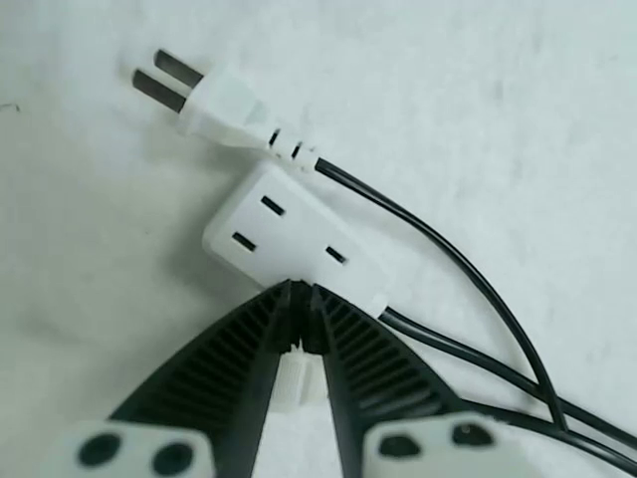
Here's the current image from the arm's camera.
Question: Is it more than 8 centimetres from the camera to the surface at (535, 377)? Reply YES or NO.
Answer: YES.

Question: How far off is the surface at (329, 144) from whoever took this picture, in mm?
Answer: Looks like 149 millimetres.

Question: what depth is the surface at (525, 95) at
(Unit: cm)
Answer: Looks like 16.8 centimetres.

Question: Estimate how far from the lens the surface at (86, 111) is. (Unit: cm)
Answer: About 12.9 centimetres.

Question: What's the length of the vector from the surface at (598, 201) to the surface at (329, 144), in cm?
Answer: Best guess: 11.1 centimetres.

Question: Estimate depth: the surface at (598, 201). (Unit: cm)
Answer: 17.8 centimetres, roughly.

